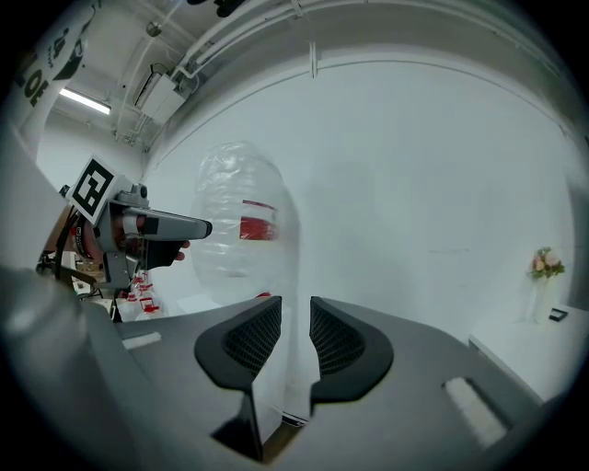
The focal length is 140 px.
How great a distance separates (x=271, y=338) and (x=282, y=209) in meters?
0.472

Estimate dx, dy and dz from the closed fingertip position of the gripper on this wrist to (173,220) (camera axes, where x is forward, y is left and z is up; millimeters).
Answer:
(15, 125, 64)

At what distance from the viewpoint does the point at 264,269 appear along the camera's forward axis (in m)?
0.358

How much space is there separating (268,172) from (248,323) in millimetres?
374

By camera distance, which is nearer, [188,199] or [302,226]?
[302,226]

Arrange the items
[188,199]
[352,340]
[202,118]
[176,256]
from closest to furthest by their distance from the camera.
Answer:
[352,340]
[176,256]
[188,199]
[202,118]

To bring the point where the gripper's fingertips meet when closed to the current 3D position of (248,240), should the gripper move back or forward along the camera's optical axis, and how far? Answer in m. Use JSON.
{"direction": "forward", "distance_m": 0.220}

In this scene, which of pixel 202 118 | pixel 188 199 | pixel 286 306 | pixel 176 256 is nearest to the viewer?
pixel 176 256

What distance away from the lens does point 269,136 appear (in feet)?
2.036

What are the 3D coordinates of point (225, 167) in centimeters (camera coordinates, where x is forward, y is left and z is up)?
(31.9, 18.2, 16.1)

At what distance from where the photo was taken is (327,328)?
0.083m

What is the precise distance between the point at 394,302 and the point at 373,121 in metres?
0.662

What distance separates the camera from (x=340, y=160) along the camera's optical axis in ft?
1.530

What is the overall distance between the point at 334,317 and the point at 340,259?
37.7cm

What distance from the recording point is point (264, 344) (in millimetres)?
83

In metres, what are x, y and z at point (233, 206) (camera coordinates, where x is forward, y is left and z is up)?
(0.317, 0.150, 0.057)

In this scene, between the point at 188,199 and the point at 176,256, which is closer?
the point at 176,256

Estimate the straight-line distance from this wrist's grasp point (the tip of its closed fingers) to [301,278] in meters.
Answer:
0.387

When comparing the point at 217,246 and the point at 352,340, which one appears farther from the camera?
the point at 217,246

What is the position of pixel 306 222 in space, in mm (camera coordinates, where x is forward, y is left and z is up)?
(492, -37, 29)

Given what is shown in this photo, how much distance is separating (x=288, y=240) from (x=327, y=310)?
1.406 feet

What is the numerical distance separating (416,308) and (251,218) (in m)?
0.558

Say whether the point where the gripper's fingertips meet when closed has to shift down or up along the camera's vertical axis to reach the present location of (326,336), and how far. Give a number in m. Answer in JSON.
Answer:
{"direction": "down", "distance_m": 0.022}

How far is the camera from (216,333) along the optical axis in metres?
0.052

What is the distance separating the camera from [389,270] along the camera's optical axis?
1.210ft

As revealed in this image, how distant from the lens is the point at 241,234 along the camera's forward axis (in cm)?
31.9

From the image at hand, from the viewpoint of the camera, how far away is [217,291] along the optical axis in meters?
0.341
